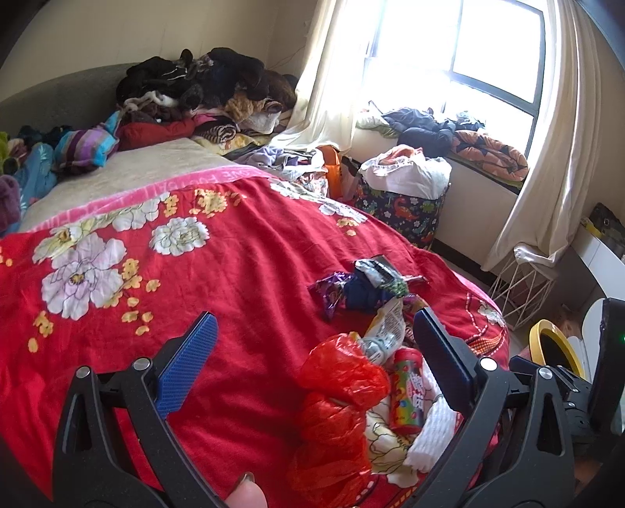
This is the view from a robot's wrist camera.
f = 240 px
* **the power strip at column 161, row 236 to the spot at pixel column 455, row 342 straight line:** not in this picture
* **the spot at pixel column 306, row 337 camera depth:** 24 centimetres
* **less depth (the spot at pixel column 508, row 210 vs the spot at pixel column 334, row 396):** the spot at pixel column 334, row 396
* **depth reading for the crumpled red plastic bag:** 15 centimetres
